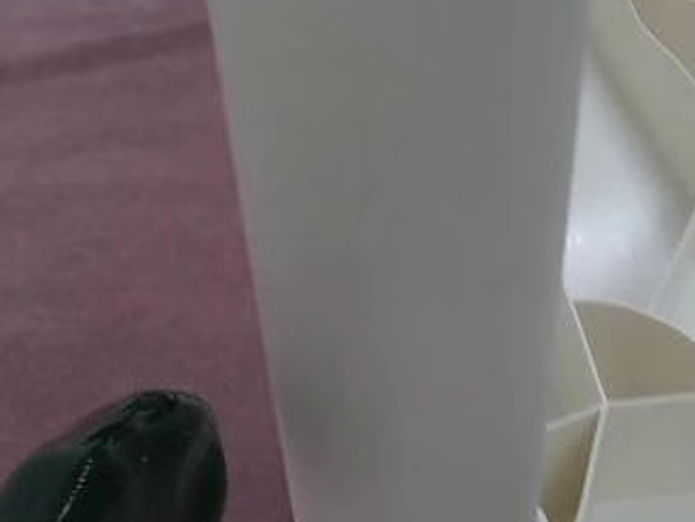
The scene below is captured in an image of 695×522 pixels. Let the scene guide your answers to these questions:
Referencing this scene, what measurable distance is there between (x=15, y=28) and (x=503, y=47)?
507mm

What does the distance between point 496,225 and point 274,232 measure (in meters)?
0.024

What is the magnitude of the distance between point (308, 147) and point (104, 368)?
0.636 feet

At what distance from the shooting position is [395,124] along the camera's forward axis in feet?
0.268

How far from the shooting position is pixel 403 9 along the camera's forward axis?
3.04 inches

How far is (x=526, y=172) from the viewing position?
0.286ft

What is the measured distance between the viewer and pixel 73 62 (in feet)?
1.559

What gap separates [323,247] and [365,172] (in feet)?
0.033

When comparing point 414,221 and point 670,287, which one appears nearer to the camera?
point 414,221

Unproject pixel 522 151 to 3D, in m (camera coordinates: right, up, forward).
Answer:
(0.017, 0.011, 0.086)

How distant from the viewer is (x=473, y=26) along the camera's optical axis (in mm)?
78

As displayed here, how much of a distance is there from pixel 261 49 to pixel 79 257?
249 mm

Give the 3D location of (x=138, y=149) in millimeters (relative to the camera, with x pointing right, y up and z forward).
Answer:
(-88, 47, 386)

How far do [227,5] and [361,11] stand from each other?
0.046ft

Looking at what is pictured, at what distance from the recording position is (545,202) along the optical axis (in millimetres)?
91

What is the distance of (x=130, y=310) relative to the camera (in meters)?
0.285

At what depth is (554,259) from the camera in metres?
0.096

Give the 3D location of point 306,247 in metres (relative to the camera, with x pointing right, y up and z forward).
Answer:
(-0.004, 0.001, 0.092)

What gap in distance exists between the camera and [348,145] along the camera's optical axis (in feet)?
0.275

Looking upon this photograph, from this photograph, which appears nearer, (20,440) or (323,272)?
(323,272)
